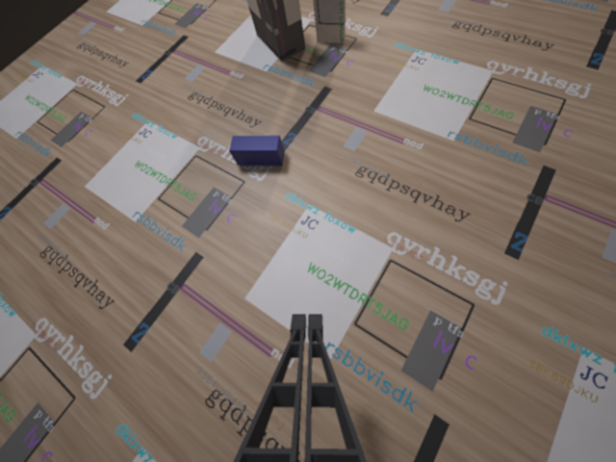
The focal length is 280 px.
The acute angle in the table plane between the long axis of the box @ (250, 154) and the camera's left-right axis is 5°.
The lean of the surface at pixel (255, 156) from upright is 0°.
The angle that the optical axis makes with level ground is 67°.
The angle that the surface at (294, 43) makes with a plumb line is 0°.
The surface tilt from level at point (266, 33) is 90°.
